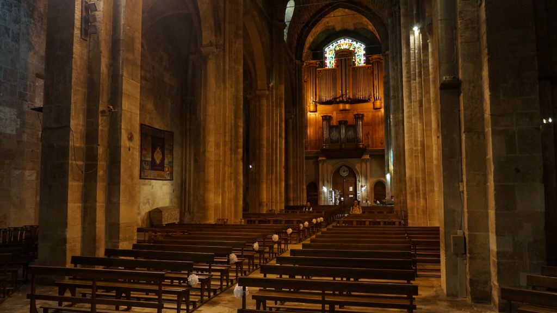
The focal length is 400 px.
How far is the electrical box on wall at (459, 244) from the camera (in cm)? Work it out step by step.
Edge pixels: (458, 234), (458, 254)
Physical size ≈ 30.3 cm
Apparent size = 254 - 234 = 20 px
Depth = focal length × physical size / apparent size = 400 × 30.3 / 20 = 606.0 cm
